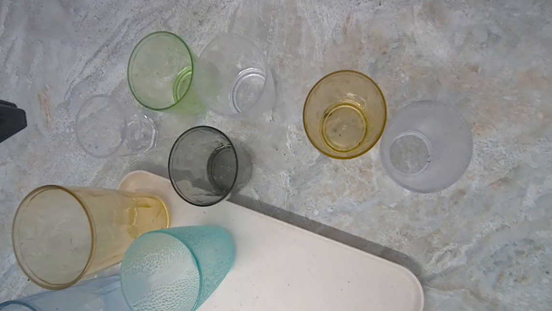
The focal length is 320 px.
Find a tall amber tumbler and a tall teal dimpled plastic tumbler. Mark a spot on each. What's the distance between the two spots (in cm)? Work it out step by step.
Tall amber tumbler: at (76, 226), depth ≈ 27.7 cm
Tall teal dimpled plastic tumbler: at (179, 262), depth ≈ 28.3 cm
Offset in the image plane ≈ 9.1 cm
Depth offset = 28.3 − 27.7 = 0.6 cm
Total distance = √(offset in the image plane² + depth offset²) = √(9.1² + 0.6²) = 9.1 cm
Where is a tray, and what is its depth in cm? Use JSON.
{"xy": [310, 304], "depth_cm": 37.8}
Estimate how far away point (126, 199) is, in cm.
33.6
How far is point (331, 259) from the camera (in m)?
0.373
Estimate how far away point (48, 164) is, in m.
0.452
